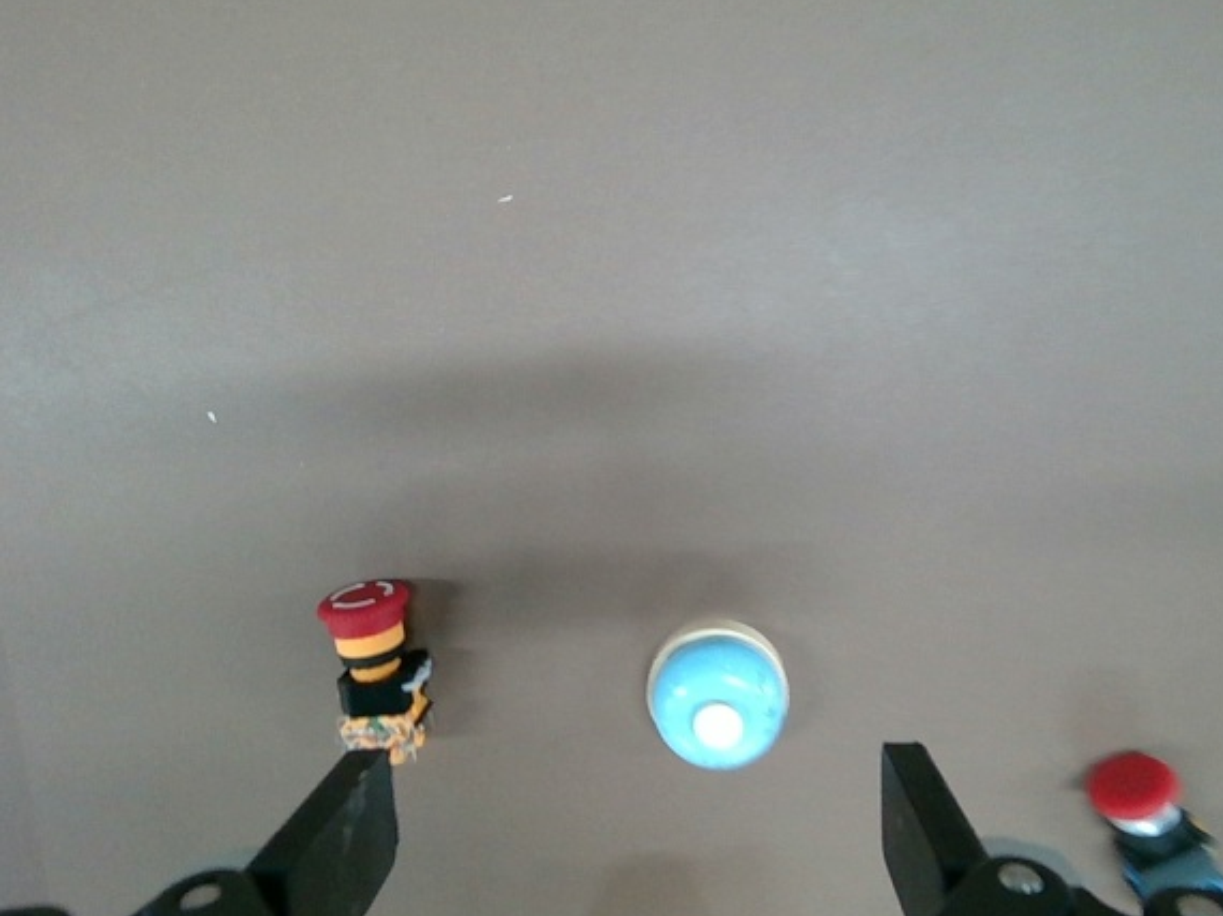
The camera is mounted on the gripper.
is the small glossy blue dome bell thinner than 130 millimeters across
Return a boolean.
true
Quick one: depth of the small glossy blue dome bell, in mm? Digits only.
356
